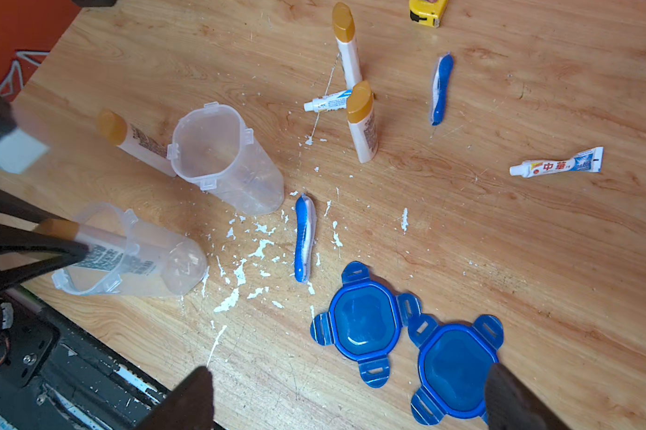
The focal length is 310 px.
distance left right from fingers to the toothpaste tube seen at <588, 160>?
11 inches right
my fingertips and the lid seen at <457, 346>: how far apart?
11 inches
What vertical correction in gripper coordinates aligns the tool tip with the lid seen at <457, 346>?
8 inches down
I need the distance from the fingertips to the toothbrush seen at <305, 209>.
13 inches
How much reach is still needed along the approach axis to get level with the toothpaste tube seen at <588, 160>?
12 inches
